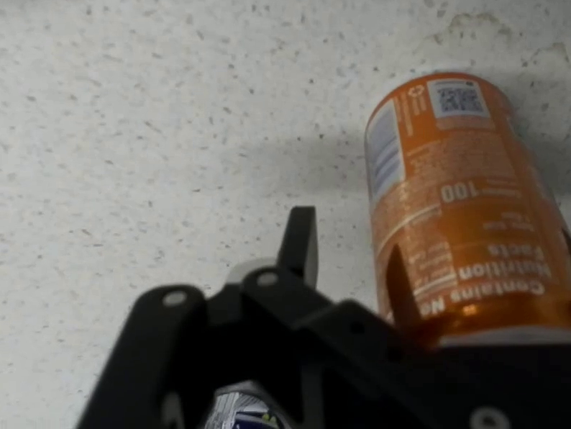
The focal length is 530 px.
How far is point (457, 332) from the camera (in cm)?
11.6
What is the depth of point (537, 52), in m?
0.177
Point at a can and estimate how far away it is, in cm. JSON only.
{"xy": [462, 192], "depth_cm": 13.9}
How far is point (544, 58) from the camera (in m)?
0.178
